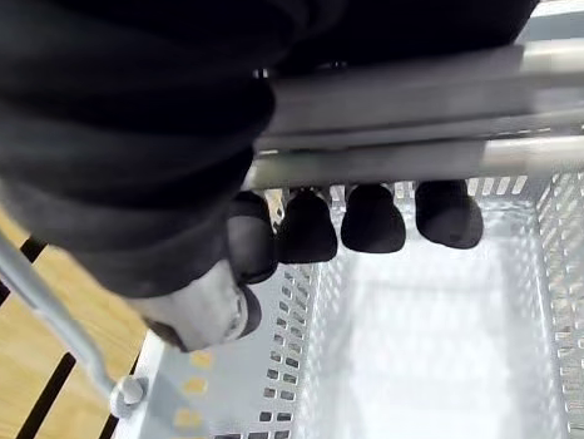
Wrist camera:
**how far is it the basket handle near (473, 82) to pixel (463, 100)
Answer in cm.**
0.3 centimeters.

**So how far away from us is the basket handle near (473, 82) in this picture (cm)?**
6.6 centimeters.

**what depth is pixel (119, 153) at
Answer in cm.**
4.7 centimeters.

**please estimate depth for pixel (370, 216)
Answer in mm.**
120 millimeters.

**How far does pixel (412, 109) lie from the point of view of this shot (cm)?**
7.1 centimeters.

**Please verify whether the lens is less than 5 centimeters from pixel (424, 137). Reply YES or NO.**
NO.

